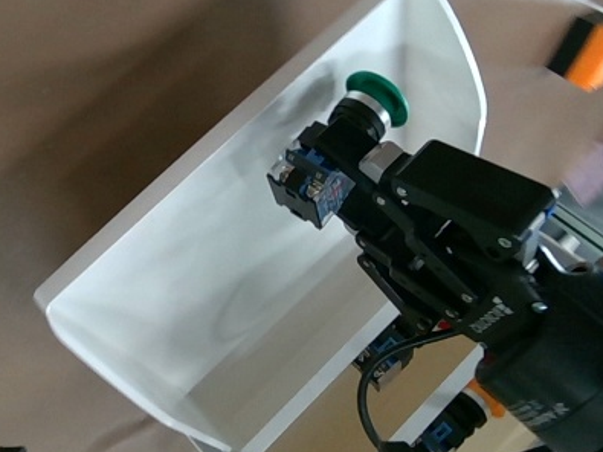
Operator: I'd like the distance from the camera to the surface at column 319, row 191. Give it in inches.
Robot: It's roughly 11.8 inches from the lens.
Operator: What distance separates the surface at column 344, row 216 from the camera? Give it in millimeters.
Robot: Around 329 millimeters.
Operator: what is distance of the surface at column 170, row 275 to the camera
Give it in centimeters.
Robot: Depth: 33.3 centimeters.
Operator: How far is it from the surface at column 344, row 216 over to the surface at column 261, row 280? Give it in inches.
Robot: Straight line: 4.3 inches.
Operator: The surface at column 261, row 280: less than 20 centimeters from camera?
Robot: No
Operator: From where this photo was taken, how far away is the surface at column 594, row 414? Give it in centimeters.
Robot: About 26.9 centimeters from the camera.
